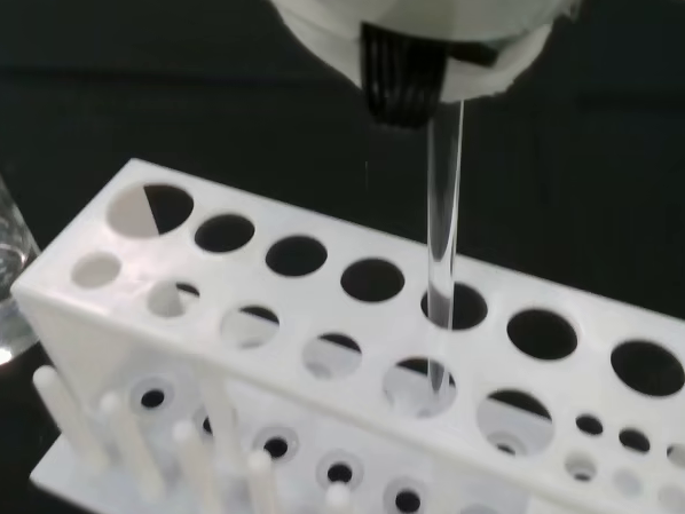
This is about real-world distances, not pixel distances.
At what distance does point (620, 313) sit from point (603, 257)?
0.143 meters

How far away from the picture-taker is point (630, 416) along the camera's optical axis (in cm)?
19.6

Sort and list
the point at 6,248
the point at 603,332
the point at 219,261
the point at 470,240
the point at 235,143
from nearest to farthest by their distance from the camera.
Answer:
1. the point at 603,332
2. the point at 219,261
3. the point at 6,248
4. the point at 470,240
5. the point at 235,143

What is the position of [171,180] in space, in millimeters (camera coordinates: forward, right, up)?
(268, -65, 29)

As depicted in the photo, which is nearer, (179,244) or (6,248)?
(179,244)

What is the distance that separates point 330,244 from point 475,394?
74mm

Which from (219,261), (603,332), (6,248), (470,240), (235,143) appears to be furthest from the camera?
(235,143)

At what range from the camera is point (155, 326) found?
22.1cm

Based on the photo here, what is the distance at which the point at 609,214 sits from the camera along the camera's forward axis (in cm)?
37.4

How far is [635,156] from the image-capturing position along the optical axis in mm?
403

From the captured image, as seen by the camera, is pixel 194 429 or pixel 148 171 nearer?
pixel 194 429

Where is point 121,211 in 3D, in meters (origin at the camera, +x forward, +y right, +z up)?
(0.268, -0.084, 0.017)

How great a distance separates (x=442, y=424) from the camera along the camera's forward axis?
0.196 meters

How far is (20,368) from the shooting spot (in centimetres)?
31.8

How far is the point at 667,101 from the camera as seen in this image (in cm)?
43.6

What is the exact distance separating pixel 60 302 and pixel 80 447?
6.3 cm

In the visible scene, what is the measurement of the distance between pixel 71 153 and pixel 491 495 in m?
0.304

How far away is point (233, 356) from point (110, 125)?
0.270 m

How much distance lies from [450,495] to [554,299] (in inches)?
2.81

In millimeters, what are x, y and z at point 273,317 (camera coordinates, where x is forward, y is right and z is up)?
(334, -33, -29)

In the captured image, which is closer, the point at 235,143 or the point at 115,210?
the point at 115,210

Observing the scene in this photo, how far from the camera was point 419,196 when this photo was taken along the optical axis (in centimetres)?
38.7

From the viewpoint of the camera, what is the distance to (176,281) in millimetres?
236
